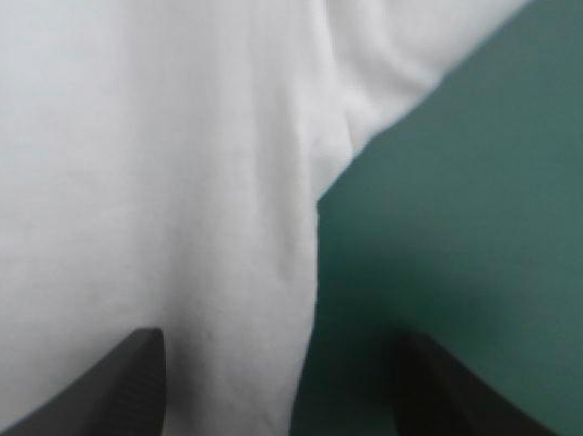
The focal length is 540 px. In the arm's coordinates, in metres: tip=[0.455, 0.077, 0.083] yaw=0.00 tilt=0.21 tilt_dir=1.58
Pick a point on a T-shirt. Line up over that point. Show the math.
T-shirt: at (92, 157)
Where the gripper would land: (281, 367)
Error right in the image: about -0.041 m
Error up in the image: about 0.047 m
Image right, in the arm's axes = (cos(yaw), sin(yaw)) = (cos(0.00), sin(0.00)) = (1.000, 0.000)
Image up, in the arm's axes = (-sin(yaw), cos(yaw)) = (0.000, 1.000)
Move = error right * image right + error up * image up = -0.041 * (1.000, 0.000) + 0.047 * (0.000, 1.000) = (-0.041, 0.047) m
Goal = tip + move = (0.455, 0.077) + (-0.041, 0.047) = (0.414, 0.124) m
Distance to move = sqrt((-0.041)^2 + 0.047^2) = 0.062 m
Lined up to begin with (within 0.02 m)? 0.062 >= 0.02, so no
